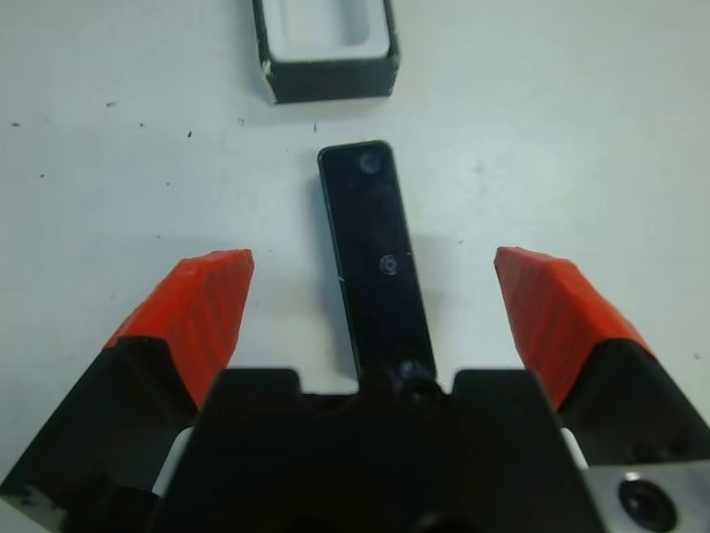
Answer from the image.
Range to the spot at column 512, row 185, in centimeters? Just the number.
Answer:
14.2
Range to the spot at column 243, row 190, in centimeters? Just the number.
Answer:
13.3
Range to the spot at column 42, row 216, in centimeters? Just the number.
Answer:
12.6
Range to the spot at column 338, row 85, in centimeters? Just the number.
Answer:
13.1
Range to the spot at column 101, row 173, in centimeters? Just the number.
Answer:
13.0
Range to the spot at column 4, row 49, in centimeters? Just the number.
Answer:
13.3
